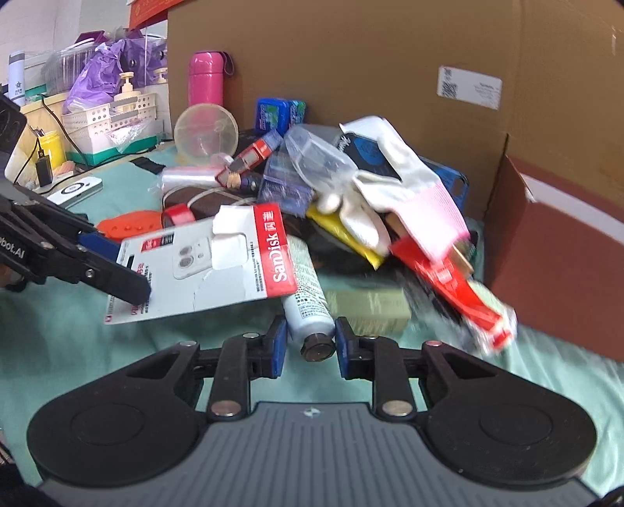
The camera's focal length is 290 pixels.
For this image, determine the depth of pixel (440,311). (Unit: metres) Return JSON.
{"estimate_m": 0.188}
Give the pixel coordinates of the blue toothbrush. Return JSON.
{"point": null}
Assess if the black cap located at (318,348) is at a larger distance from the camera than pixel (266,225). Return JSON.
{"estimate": false}
